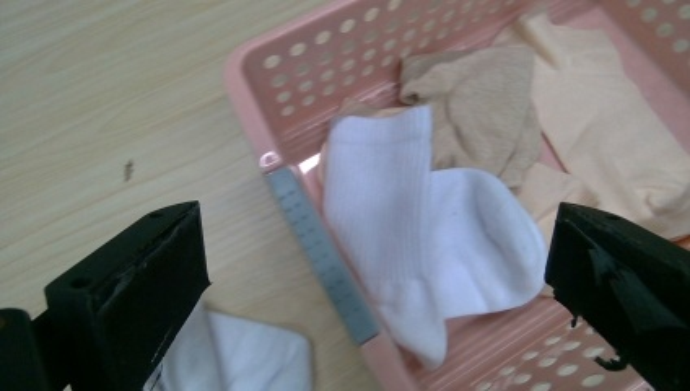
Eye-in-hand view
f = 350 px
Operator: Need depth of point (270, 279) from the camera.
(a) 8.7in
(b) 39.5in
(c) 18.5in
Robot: a
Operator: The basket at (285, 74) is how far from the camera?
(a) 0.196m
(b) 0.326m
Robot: a
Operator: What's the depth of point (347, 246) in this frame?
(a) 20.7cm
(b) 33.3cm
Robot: a
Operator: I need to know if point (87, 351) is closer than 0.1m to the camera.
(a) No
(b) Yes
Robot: b
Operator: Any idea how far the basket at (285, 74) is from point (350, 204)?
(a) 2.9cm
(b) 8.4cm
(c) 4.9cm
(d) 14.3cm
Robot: b
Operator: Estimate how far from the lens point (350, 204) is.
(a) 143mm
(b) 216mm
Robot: b
